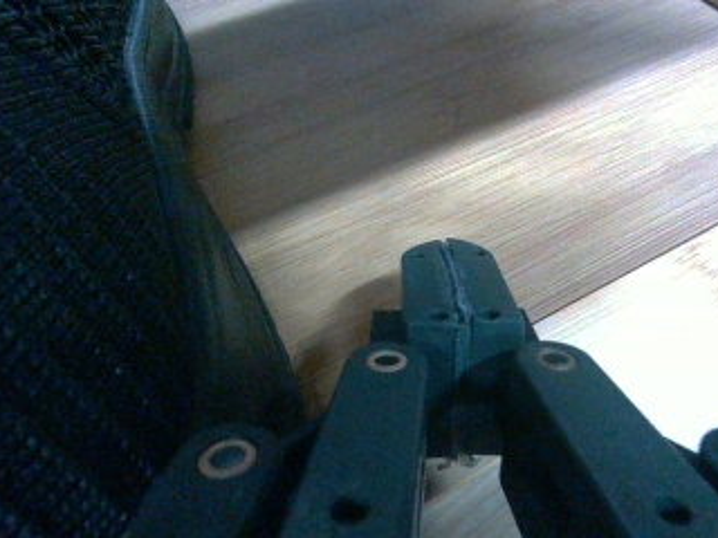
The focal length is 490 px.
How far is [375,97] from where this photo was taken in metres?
0.155

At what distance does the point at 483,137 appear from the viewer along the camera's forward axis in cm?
14.2

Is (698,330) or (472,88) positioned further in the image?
(472,88)

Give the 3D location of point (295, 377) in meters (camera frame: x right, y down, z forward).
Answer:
(-0.013, 0.022, 0.100)

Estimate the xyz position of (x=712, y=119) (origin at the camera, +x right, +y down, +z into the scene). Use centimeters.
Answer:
(10.6, -4.5, 13.7)

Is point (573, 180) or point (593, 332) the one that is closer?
point (593, 332)

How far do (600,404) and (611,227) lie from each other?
77 millimetres

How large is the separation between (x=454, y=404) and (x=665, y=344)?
0.200ft

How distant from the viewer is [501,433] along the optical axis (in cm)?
7.7

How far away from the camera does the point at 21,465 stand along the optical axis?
0.222 feet

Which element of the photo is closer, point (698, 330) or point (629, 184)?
point (698, 330)

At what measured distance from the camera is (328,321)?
11.6 centimetres

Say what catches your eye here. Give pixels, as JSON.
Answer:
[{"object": "dark woven shoe", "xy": [45, 279]}]

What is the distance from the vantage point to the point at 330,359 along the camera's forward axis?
11.1 cm

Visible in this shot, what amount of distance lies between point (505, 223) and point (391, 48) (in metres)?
0.081

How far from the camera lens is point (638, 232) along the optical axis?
120 millimetres

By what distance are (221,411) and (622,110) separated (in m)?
0.140

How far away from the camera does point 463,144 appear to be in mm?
141
